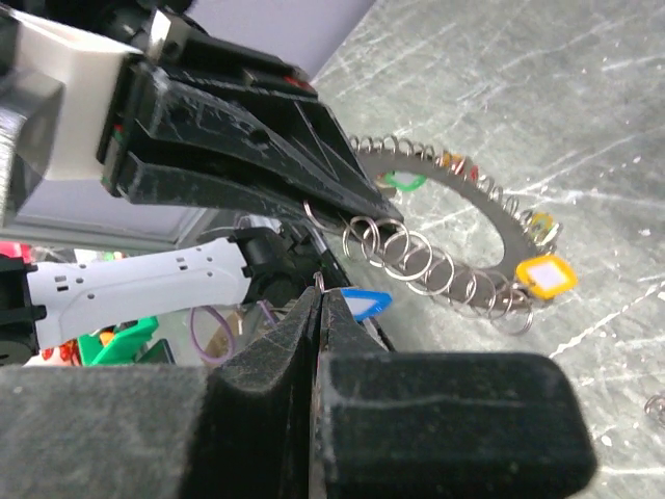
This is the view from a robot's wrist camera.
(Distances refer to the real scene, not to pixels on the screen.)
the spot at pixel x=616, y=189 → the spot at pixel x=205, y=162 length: 15.3 inches
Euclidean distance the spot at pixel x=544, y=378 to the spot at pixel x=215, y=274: 16.4 inches
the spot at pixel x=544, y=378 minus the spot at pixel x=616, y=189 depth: -14.0 inches
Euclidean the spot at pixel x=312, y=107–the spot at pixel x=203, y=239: 24.5 inches
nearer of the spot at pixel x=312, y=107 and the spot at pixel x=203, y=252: the spot at pixel x=312, y=107
